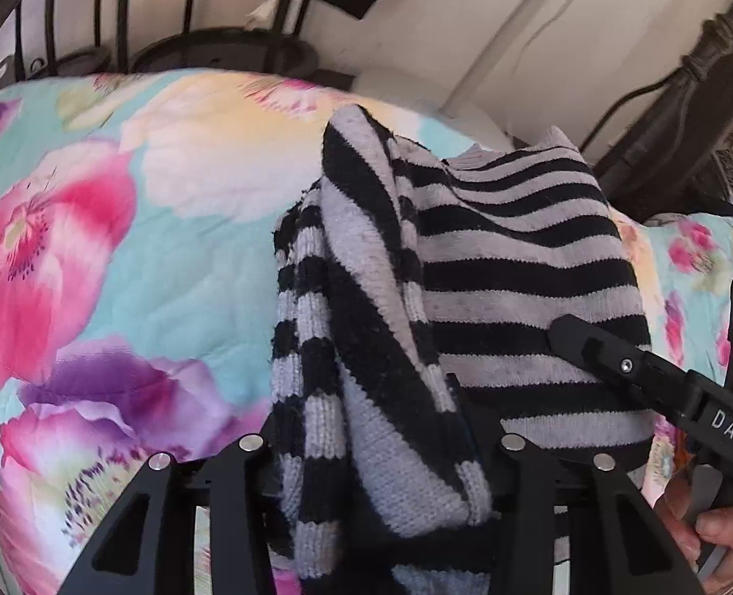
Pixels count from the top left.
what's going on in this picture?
a folded black and grey knit garment is lying on a colourful flowery cover, with black gripper jaws around its near end and a hand at the right edge.
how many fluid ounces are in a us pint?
there are 16 us fluid ounces in a us pint.
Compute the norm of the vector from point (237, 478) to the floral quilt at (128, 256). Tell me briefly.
I get 0.156 m.
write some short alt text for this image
striped knitwear folded on a bright floral bedspread, seen from a gripper's camera.
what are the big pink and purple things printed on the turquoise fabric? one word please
flowers
